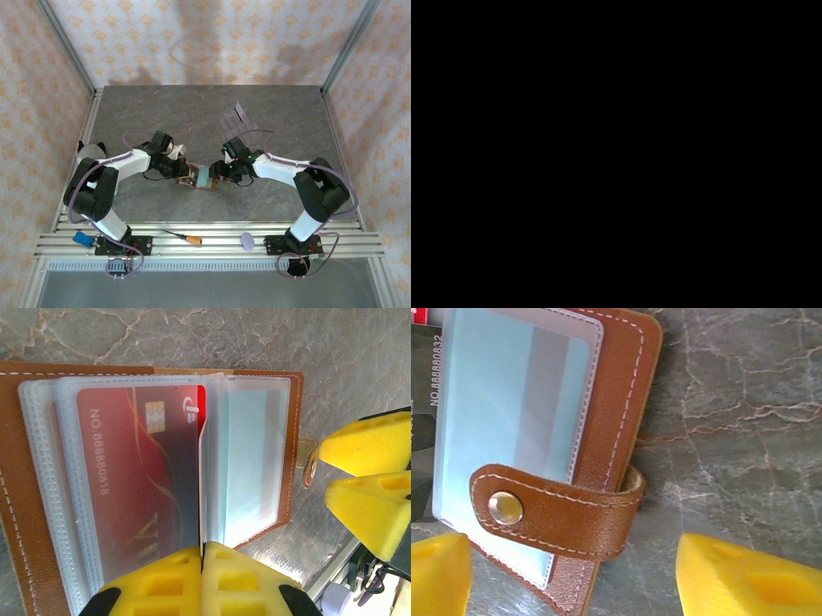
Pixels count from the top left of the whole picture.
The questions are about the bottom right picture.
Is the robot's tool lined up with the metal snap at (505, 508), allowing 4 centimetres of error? yes
